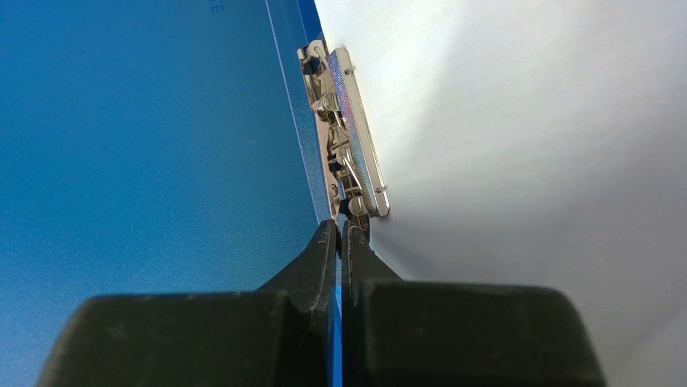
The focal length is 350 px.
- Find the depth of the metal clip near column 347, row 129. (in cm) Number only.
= 14.2
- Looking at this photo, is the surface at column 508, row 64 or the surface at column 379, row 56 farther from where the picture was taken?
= surface at column 379, row 56
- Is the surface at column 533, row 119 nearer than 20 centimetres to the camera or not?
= Yes
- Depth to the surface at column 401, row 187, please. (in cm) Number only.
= 12.7
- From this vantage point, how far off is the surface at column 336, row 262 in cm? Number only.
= 10.4
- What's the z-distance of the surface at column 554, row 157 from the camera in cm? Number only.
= 8.2
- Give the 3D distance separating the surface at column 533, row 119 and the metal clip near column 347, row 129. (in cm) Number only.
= 7.3
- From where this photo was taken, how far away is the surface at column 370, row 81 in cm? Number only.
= 13.1
